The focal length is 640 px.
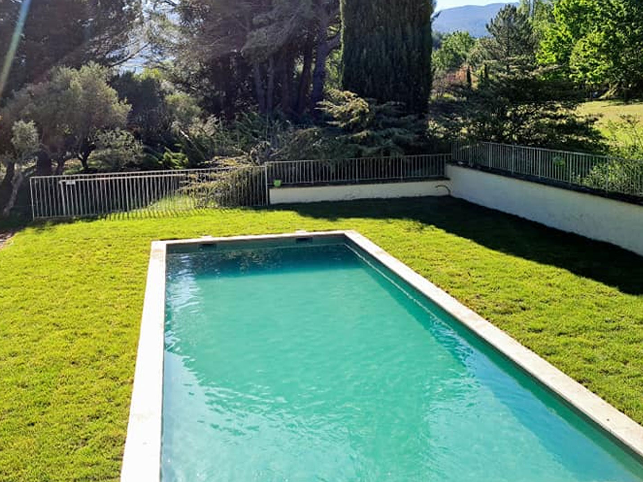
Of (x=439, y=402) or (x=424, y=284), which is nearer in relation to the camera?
(x=439, y=402)

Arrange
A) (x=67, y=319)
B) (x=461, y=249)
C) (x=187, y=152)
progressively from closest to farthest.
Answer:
(x=67, y=319), (x=461, y=249), (x=187, y=152)

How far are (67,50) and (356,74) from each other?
12.5 m

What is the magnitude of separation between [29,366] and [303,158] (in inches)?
498

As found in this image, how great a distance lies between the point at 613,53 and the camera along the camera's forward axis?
137 ft

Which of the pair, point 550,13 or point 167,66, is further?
point 550,13

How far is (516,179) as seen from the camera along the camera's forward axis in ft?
51.5

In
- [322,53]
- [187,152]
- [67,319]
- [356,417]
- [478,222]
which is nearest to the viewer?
[356,417]

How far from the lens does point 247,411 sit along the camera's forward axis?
6783mm

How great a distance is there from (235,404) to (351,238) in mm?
7382

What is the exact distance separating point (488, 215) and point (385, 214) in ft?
8.28

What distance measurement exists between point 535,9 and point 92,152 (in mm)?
53935

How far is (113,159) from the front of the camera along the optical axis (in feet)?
63.7

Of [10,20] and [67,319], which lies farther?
[10,20]

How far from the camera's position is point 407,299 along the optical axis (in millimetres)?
10176

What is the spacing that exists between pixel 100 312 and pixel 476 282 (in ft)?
18.5

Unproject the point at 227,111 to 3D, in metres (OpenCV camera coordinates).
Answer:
(-4.49, -6.17, 30.28)

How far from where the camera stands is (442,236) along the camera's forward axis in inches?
547

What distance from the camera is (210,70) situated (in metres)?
29.5

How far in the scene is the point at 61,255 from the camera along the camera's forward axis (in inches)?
488

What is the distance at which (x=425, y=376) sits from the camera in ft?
25.0

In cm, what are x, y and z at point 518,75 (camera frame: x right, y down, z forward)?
(515, -435, 1705)

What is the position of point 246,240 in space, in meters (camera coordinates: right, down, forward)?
(-1.64, -0.02, 13.89)
